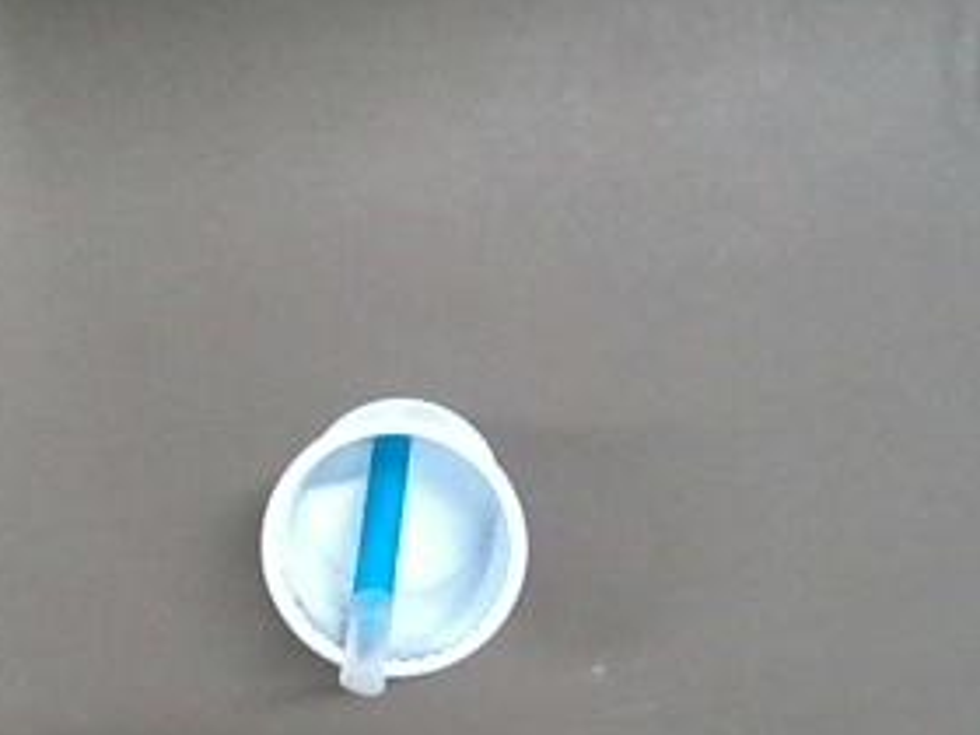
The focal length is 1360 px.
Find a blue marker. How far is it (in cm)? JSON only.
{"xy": [393, 449], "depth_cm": 48.7}
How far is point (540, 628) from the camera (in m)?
0.57
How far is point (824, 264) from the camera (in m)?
0.54
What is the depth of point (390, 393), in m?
0.56
